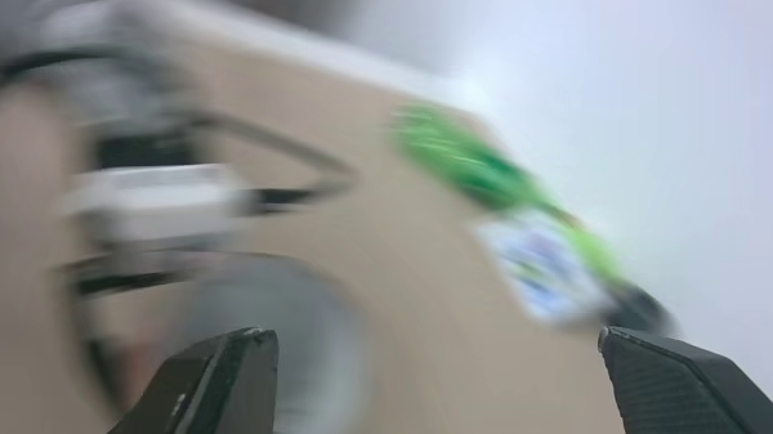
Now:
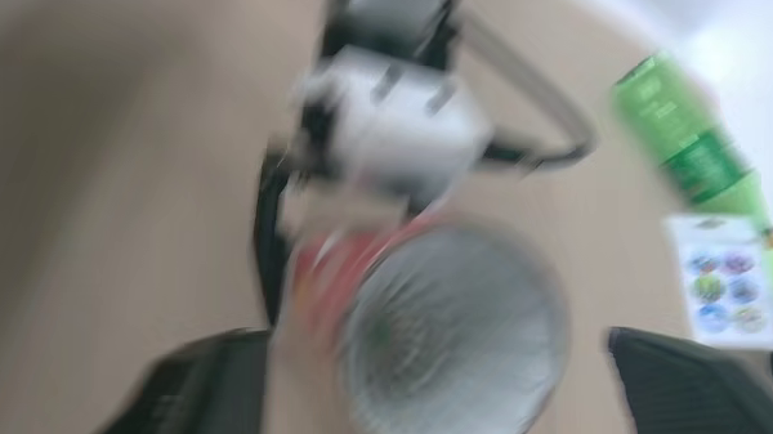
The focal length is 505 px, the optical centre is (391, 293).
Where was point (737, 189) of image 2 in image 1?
[524, 187]
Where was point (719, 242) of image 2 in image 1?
[526, 232]
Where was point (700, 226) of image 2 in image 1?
[507, 224]
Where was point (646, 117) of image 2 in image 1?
[433, 152]
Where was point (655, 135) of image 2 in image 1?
[445, 164]
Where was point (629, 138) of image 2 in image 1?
[426, 172]
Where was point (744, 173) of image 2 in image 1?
[524, 172]
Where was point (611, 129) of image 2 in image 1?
[407, 169]
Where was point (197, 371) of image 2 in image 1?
on the gripper
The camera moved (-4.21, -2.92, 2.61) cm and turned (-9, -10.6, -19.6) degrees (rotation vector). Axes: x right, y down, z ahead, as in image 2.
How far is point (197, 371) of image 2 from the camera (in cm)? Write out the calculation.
Same point in image 1: it moves with the camera, so can't triangulate
Depth by eye ≈ 7.0 cm
